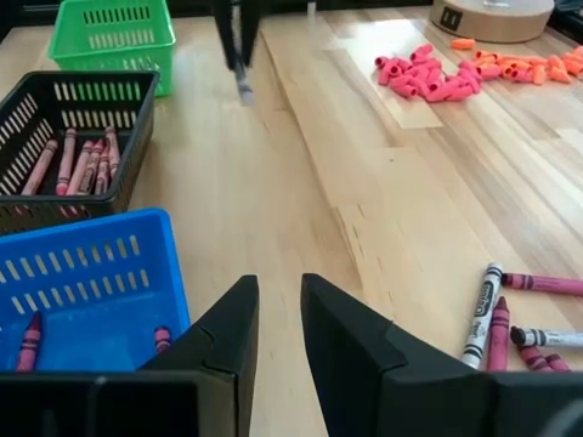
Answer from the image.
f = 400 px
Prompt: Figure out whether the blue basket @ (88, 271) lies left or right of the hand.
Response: Left.

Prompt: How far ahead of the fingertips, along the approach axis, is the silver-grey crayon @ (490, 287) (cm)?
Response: 10.8 centimeters.

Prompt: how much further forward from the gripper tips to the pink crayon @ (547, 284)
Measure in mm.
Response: 112 millimeters.

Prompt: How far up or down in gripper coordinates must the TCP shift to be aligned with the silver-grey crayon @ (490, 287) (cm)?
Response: Down 6.2 centimeters.

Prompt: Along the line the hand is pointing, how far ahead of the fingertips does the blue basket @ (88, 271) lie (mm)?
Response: 97 millimeters.

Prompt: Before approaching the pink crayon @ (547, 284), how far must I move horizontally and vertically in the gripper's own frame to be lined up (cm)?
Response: Right 17.0 centimeters, down 6.3 centimeters.

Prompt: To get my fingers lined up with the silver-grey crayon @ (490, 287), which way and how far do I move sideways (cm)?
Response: Right 13.3 centimeters.

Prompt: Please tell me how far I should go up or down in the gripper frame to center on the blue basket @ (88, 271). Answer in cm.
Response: Down 4.6 centimeters.

